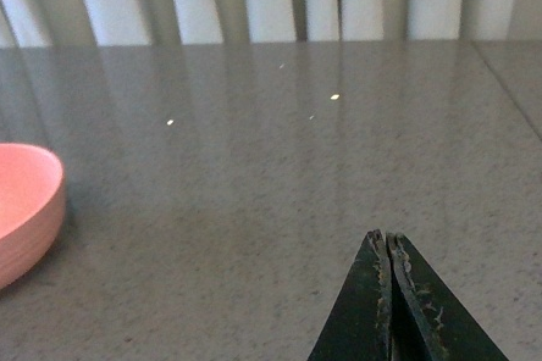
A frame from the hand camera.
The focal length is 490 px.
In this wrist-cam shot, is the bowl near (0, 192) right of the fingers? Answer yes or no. No.
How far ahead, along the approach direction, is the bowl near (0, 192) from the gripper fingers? 22.0 cm in the pointing direction.
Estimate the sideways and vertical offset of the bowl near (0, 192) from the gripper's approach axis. You'd move 25.9 cm to the left and 15.3 cm down.
